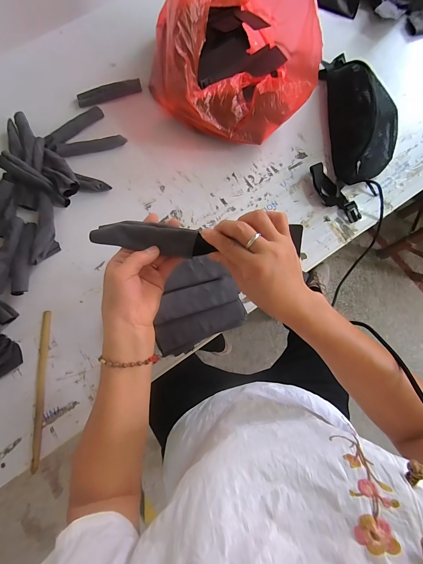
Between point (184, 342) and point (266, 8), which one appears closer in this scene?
point (184, 342)

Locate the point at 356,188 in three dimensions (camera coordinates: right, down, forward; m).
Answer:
(0.314, -0.202, 0.591)

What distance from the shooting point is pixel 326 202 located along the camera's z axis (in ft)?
1.881

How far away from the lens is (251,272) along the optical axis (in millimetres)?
287

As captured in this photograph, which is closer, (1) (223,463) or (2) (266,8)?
(1) (223,463)

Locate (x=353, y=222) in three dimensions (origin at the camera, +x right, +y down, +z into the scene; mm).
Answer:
(297, -125, 572)

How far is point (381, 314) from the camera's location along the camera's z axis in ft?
4.332

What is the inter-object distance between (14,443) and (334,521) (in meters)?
0.519

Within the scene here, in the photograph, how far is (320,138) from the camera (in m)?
0.615

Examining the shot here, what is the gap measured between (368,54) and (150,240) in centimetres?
76.1

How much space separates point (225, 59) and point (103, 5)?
361 millimetres

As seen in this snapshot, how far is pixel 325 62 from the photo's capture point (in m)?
0.641

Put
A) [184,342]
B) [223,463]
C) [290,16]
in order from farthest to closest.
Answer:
1. [290,16]
2. [184,342]
3. [223,463]

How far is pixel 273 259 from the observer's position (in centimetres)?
27.9

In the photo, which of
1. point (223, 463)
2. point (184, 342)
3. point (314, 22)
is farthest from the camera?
point (314, 22)

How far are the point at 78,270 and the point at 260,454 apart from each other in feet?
1.514

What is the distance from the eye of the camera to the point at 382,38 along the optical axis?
68.0cm

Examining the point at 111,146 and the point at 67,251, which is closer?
the point at 67,251

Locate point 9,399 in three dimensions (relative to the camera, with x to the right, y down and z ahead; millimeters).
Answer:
(-364, 212, 491)

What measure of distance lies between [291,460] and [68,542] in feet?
0.745

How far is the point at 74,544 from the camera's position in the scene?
0.257 m

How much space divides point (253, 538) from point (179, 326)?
0.957ft

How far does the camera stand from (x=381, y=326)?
1.323 m
